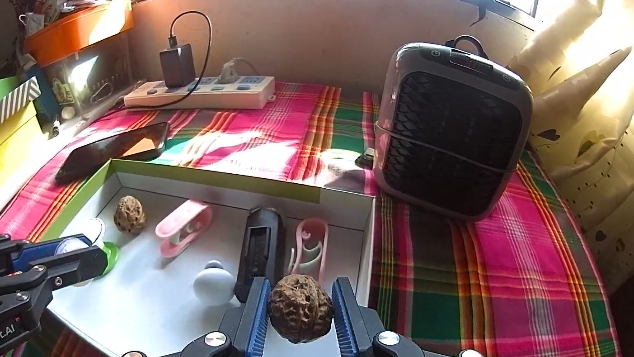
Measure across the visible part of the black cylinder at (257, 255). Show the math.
Physical span ~ 2.7 cm
Endpoints: (241, 252), (283, 260)
Span in pixels = sqrt((283 - 241)**2 + (260 - 252)**2) = 43 px
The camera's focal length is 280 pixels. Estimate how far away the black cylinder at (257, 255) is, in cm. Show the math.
Distance from the camera = focal length * physical span / span in pixels = 280 * 2.7 / 43 = 17.6 cm
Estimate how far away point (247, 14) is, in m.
0.40
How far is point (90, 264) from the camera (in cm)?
12.5
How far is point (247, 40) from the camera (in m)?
0.43
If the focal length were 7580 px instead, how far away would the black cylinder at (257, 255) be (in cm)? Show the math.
Distance from the camera = focal length * physical span / span in pixels = 7580 * 2.7 / 43 = 476.0 cm
